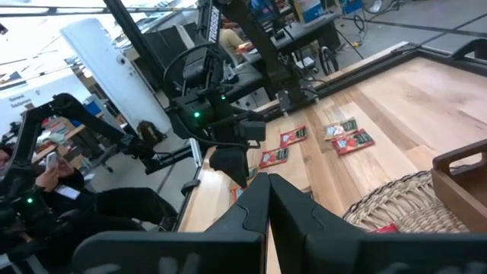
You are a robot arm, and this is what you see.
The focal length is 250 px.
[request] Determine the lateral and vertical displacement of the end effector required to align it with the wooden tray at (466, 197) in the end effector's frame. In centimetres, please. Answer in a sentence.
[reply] It needs 23.3 centimeters to the right and 10.0 centimeters down.
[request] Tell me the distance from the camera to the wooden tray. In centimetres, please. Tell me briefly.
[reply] Around 27.0 centimeters.
